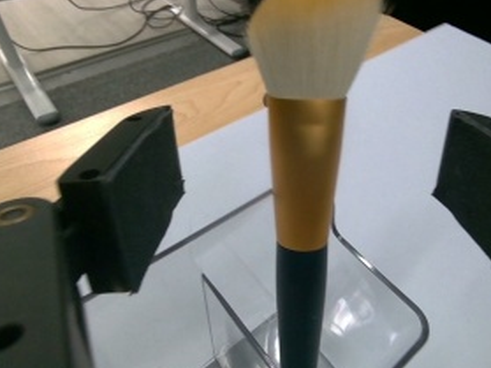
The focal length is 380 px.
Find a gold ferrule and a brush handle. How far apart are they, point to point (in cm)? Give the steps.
Gold ferrule: pixel (305, 120), depth ≈ 10.0 cm
Brush handle: pixel (300, 264), depth ≈ 11.7 cm
Difference in the image plane ≈ 4.2 cm
Depth difference = 11.7 - 10.0 = 1.7 cm
Total distance = √(difference in the image plane² + depth difference²) = √(4.2² + 1.7²) = 4.5 cm
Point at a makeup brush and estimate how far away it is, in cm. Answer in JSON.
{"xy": [315, 16], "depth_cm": 8.9}
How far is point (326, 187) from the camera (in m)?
0.109
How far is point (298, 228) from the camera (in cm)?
11.2
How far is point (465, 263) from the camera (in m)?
0.232
